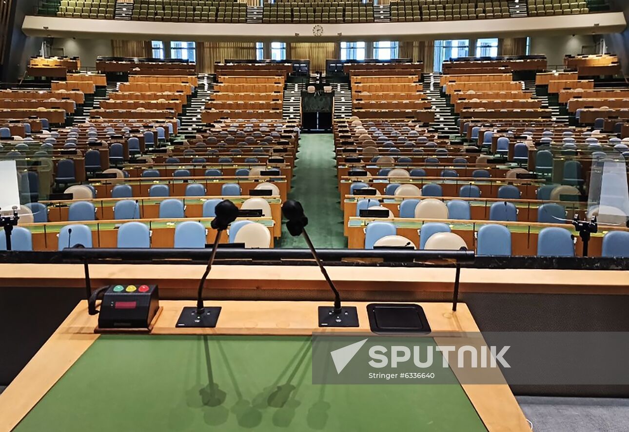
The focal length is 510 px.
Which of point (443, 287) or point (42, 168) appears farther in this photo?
point (42, 168)

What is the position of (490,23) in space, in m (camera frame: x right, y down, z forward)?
(7.01, -7.70, 20.19)

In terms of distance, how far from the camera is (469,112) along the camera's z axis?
1495cm

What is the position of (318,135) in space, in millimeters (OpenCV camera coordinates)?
(118, -2602, 16375)

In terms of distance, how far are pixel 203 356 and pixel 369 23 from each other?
21.4 metres

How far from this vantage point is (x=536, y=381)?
6.58ft

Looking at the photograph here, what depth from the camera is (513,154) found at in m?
10.4

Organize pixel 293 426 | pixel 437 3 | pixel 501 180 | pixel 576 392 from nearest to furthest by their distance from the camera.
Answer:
pixel 293 426
pixel 576 392
pixel 501 180
pixel 437 3

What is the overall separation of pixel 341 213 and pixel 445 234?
3.31m

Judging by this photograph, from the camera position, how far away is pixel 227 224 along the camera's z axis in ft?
4.64

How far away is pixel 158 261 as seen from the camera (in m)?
2.05

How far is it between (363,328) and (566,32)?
22.2 m

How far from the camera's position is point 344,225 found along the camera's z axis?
20.3ft

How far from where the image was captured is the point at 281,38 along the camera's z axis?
21344 mm

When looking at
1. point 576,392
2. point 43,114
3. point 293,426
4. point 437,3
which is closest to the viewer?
point 293,426

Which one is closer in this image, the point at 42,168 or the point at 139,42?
the point at 42,168

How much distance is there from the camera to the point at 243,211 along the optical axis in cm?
180

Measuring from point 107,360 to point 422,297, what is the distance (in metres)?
1.06

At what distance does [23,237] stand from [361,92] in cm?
1487

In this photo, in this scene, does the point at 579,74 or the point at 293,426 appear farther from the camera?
the point at 579,74

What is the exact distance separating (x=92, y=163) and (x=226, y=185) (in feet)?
12.8

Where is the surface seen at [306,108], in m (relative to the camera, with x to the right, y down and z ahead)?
(-0.26, -3.66, 17.30)

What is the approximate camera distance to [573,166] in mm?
6402
